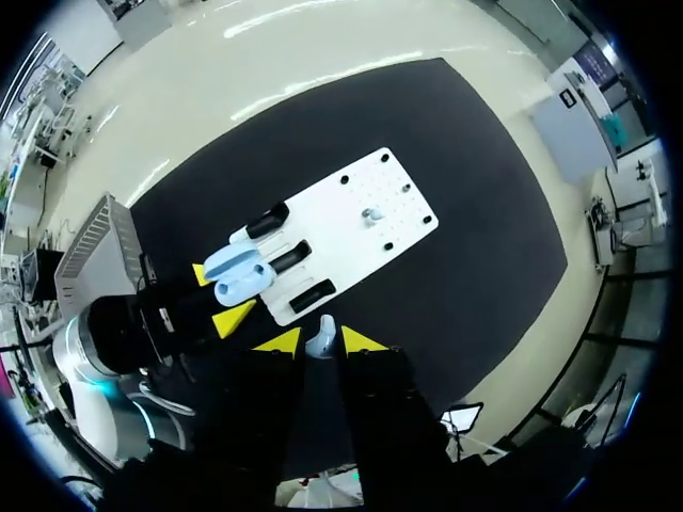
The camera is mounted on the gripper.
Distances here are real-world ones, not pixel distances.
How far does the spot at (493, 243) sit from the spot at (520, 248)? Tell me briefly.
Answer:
Best guess: 8.8 cm.
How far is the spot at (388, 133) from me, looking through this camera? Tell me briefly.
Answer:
I'd say 35.5 cm.
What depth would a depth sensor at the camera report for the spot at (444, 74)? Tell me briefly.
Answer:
About 38.9 cm from the camera.
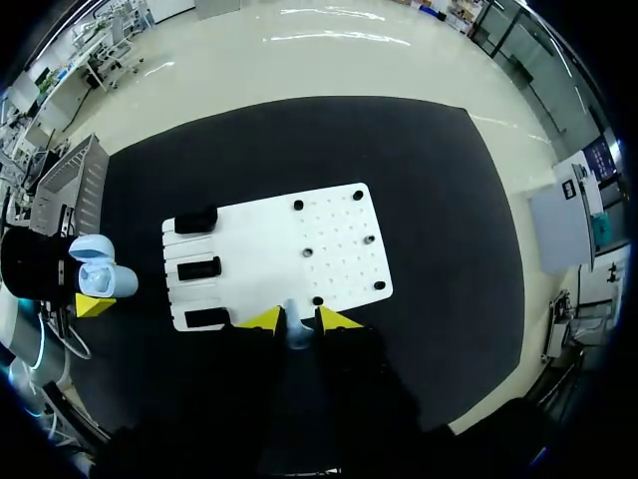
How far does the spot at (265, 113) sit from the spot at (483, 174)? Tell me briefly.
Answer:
Best guess: 45.0 cm.
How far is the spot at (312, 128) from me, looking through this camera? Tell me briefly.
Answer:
I'd say 30.5 cm.
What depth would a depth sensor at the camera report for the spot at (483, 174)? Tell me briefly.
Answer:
About 31.6 cm from the camera.
